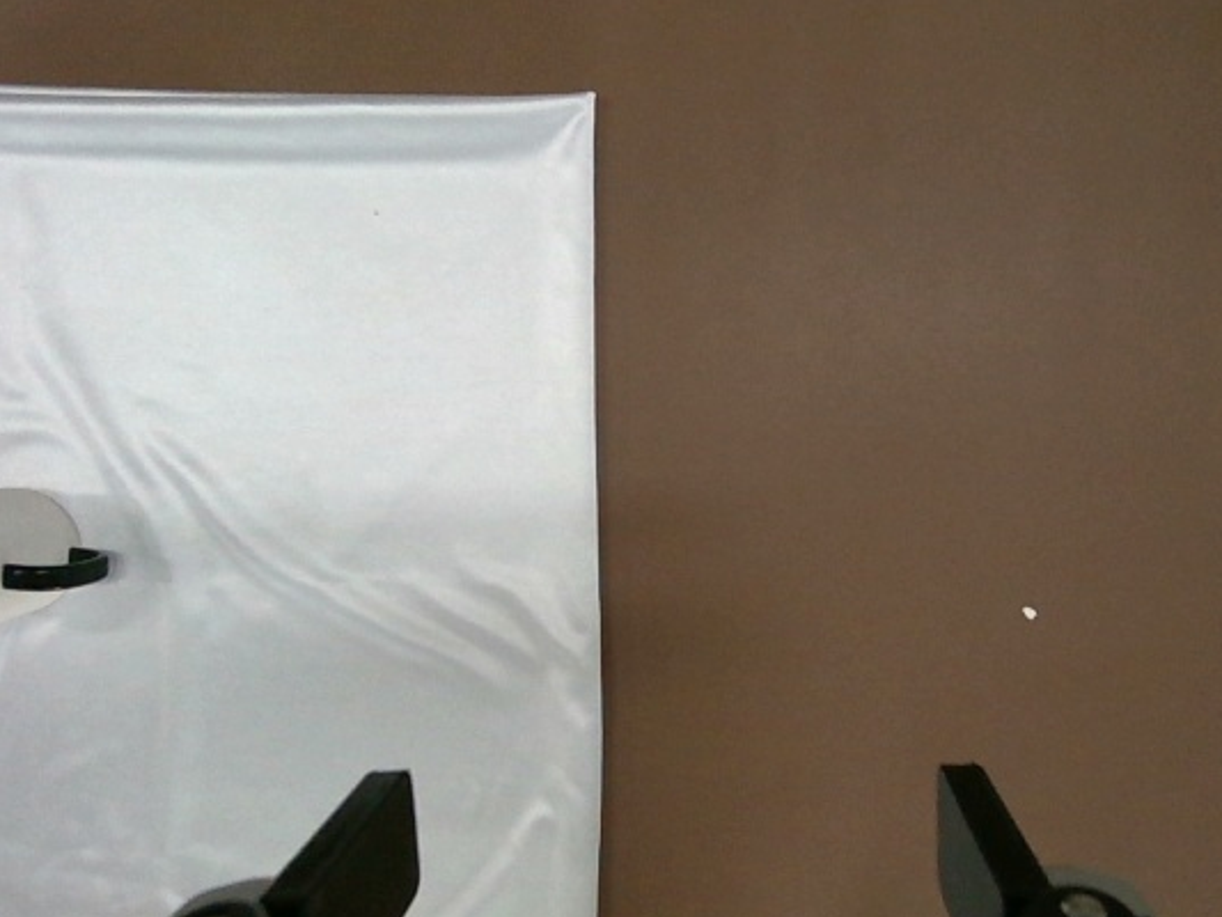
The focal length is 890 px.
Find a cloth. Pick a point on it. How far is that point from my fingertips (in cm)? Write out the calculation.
Where the fingertips would meet: pixel (678, 780), depth ≈ 16.4 cm
Cloth: pixel (296, 322), depth ≈ 60.1 cm
Forward = object depth − fingertip depth = 60.1 − 16.4 = 43.7 cm
Right of the fingertips ≈ -28.9 cm
Down from the fingertips ≈ -15.2 cm
Distance = √(forward² + right² + down²) = √(43.7² + (-28.9)² + (-15.2)²) = 54.6 cm
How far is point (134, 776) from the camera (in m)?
0.63
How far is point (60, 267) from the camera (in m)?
0.60
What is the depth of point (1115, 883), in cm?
63.2
